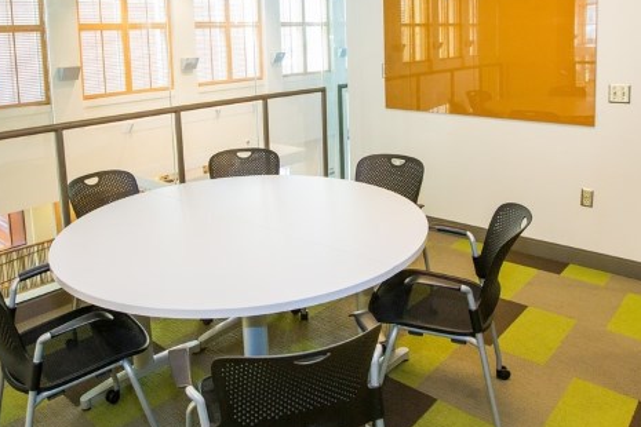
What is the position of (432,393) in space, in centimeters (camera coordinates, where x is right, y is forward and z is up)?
(51, 296, -82)

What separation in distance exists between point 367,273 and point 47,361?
48.3 inches

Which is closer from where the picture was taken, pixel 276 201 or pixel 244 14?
pixel 276 201

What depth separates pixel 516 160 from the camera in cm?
475

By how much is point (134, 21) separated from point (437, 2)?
2.31m

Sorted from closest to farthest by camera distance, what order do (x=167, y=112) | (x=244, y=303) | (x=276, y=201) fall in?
(x=244, y=303)
(x=276, y=201)
(x=167, y=112)

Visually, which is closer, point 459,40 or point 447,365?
point 447,365

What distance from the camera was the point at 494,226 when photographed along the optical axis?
2.74m

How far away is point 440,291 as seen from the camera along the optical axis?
2.86 meters

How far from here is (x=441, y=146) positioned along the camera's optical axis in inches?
203

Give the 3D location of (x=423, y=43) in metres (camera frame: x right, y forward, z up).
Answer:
(0.81, 5.02, 1.35)

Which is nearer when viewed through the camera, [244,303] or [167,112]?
[244,303]

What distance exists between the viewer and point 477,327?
95.9 inches

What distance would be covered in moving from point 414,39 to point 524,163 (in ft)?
4.32

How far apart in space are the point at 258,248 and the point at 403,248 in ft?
1.80

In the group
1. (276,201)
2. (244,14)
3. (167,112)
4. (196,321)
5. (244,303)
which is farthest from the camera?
(244,14)

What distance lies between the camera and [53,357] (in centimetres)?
235

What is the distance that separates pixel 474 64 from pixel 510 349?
2.32 metres

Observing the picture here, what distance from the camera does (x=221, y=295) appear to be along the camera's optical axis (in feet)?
6.64

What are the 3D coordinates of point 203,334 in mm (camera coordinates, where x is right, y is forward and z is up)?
(-661, 3564, -676)

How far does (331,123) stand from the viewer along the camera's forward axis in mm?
6103

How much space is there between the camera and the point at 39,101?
406 centimetres

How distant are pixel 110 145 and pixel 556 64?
10.2 feet
